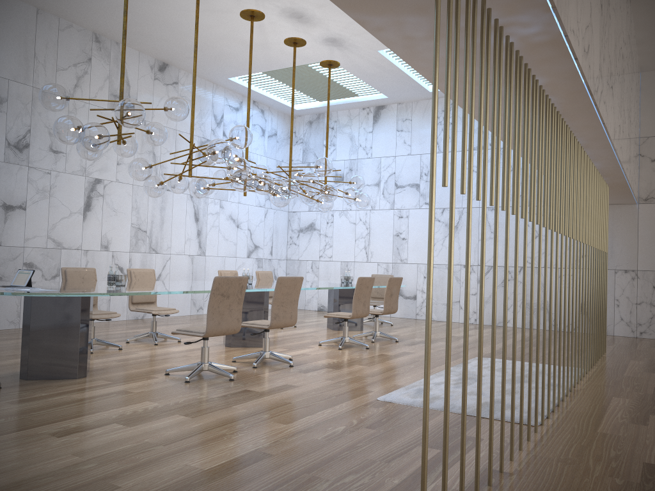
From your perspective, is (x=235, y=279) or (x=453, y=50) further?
(x=235, y=279)

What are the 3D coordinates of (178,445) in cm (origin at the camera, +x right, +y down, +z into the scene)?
(-91, 122, 344)

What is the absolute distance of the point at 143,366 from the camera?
596cm

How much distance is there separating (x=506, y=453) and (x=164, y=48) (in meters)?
9.36

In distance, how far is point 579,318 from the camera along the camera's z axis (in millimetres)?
5869

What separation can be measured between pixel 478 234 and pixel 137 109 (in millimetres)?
8524

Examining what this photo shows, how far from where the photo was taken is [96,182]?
9834 millimetres

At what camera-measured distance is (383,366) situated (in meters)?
6.48

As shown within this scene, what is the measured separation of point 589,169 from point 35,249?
8001mm

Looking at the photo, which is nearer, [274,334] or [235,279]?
[235,279]

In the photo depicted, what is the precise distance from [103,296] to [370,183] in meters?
6.58

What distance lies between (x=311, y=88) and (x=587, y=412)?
32.1ft

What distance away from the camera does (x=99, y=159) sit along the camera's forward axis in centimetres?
987

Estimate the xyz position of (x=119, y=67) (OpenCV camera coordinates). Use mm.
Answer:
(-3736, -3207, 10211)

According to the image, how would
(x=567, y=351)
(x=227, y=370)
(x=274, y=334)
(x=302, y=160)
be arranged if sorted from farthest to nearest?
1. (x=302, y=160)
2. (x=274, y=334)
3. (x=227, y=370)
4. (x=567, y=351)

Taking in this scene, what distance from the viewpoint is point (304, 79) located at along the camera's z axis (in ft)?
40.0

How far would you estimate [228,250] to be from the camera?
12766 millimetres

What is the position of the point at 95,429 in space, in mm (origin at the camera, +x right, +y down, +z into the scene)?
(-1520, 1206, 3719)

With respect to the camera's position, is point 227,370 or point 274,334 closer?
point 227,370

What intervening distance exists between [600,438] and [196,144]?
9.84 metres

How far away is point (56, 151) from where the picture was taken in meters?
9.18

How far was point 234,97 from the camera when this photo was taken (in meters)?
12.9

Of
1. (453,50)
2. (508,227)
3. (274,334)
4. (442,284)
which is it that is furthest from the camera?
(442,284)
